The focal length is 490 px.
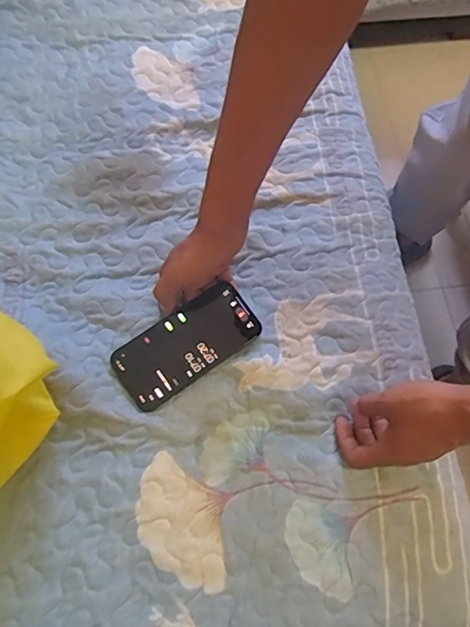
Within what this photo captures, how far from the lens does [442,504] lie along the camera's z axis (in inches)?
18.96

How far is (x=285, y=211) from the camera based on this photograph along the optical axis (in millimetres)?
599

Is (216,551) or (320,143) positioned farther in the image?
(320,143)

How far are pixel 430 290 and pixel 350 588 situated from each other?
705 mm

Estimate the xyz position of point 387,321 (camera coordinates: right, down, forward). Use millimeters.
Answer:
(171, 9, 549)

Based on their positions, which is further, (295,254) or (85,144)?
(85,144)

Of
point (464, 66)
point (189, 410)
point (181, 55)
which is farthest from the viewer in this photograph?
point (464, 66)

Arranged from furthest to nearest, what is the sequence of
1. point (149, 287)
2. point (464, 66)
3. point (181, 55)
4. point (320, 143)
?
point (464, 66) > point (181, 55) > point (320, 143) > point (149, 287)

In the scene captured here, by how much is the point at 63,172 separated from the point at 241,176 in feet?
0.963

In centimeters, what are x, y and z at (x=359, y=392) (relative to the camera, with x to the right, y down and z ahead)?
(13.1, 8.4, 51.2)

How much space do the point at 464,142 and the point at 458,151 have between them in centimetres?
1.4

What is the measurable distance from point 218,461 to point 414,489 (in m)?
0.196

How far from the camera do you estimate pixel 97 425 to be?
502 mm

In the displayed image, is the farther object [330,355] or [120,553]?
[330,355]

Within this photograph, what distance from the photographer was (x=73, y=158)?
0.632 m

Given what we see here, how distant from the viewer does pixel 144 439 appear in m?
0.500

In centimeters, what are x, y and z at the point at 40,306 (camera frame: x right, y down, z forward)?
(-22.2, -0.9, 55.4)

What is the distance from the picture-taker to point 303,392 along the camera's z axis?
512 mm

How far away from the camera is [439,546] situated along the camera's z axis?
1.524 feet

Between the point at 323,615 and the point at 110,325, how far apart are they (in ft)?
1.166

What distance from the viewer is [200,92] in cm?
67.2

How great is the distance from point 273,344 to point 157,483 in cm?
18.8

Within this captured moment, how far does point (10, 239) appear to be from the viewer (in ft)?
1.890
